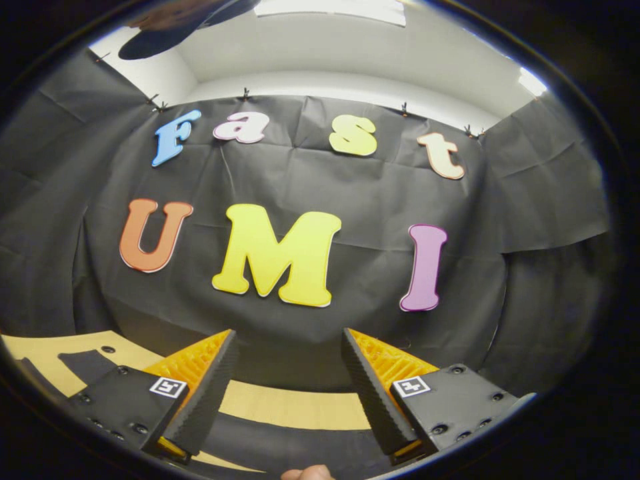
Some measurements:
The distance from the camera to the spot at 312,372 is 64 cm.
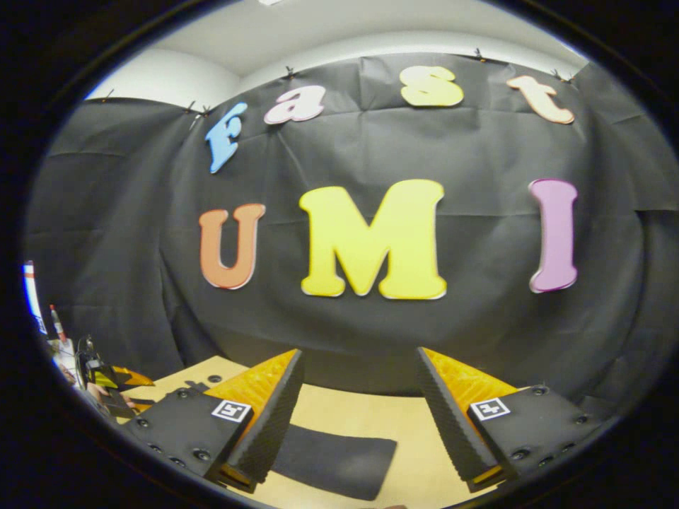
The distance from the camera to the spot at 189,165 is 104 cm.
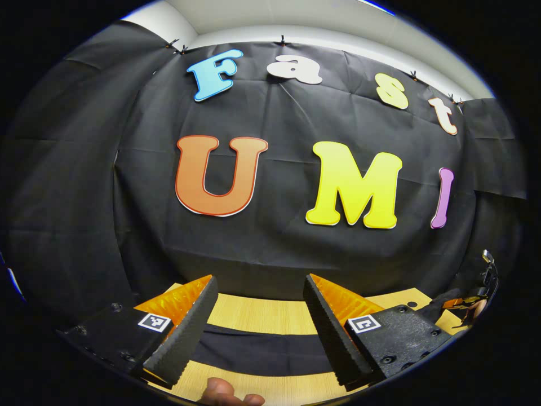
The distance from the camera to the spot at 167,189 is 56 cm.
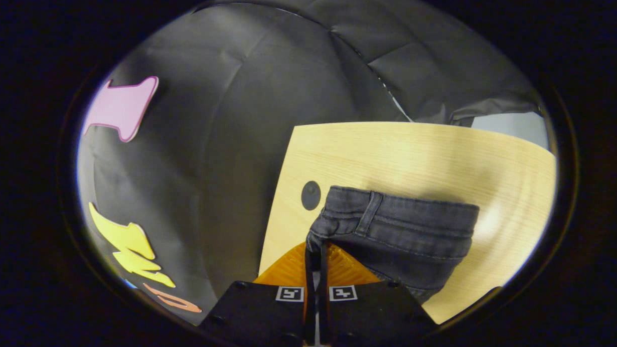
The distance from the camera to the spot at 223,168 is 34 cm.
